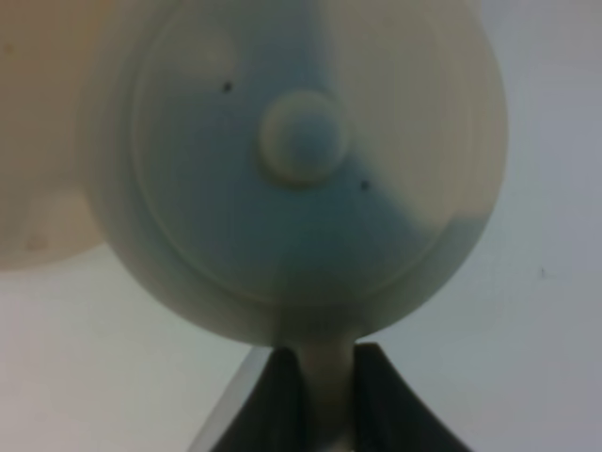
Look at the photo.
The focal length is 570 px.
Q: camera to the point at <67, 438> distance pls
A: About 13.1 in.
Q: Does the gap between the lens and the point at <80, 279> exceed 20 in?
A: No
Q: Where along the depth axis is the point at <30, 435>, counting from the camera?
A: Maybe 12.3 in.
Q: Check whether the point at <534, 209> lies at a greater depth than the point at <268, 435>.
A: Yes
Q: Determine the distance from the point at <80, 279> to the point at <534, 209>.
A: Around 9.9 in, point to point.
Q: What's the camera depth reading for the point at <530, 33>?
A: I'd say 11.2 in.
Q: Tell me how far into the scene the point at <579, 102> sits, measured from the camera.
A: Depth: 12.0 in.
